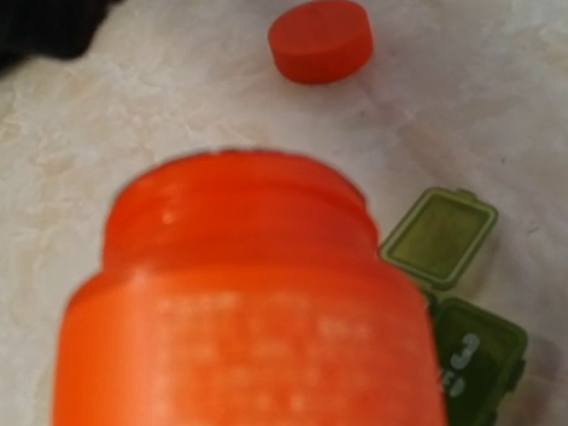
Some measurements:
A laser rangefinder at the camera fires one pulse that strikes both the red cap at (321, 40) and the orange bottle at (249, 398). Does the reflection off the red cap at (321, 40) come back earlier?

no

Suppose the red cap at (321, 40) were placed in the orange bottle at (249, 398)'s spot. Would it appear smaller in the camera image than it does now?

no

